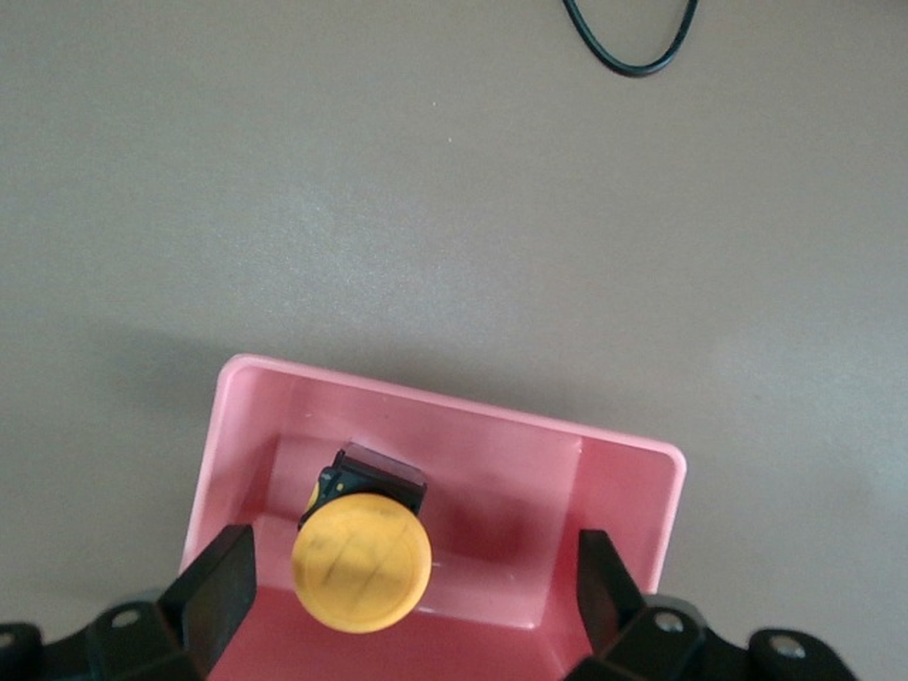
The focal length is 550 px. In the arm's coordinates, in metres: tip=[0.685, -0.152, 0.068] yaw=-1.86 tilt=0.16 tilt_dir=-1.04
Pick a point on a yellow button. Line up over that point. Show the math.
Yellow button: pixel (362, 561)
Spot straight below the gripper: (421, 542)
Error right in the image ≈ -0.017 m
Error up in the image ≈ 0.001 m
Image right, in the arm's axes = (cos(yaw), sin(yaw)) = (cos(-1.86), sin(-1.86)) = (-0.285, -0.958)
Image up, in the arm's axes = (-sin(yaw), cos(yaw)) = (0.958, -0.285)
Move = error right × image right + error up × image up = -0.017 × (-0.285, -0.958) + 0.001 × (0.958, -0.285) = (0.006, 0.016) m
Goal = tip + move = (0.685, -0.152) + (0.006, 0.016) = (0.691, -0.136) m
Length of the move = √(0.006² + 0.016²) = 0.017 m
Lined up to begin with (within 0.02 m)? 0.017 < 0.02, so yes
